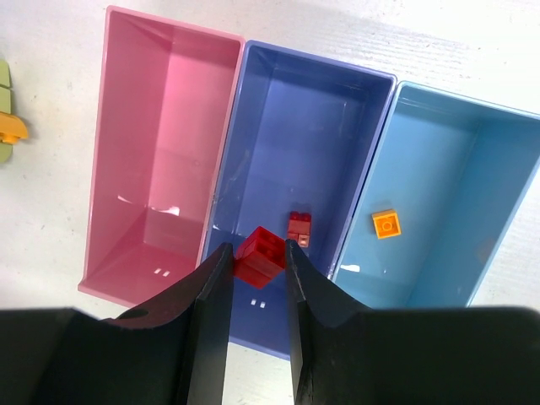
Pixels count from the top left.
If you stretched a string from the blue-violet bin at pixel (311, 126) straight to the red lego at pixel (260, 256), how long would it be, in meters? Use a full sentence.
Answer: The distance of the blue-violet bin at pixel (311, 126) from the red lego at pixel (260, 256) is about 0.121 meters.
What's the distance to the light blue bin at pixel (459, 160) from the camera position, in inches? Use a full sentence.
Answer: The depth of the light blue bin at pixel (459, 160) is 8.7 inches.
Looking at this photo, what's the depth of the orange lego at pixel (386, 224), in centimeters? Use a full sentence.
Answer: Along the camera's viewing axis, the orange lego at pixel (386, 224) is 23.1 centimeters out.
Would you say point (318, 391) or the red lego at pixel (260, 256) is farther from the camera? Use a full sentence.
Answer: Looking at point (318, 391) and the red lego at pixel (260, 256), the one further back is the red lego at pixel (260, 256).
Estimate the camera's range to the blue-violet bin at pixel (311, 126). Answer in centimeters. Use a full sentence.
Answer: The blue-violet bin at pixel (311, 126) appears at a camera distance of 23.0 centimeters.
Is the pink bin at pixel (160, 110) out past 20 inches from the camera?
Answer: no
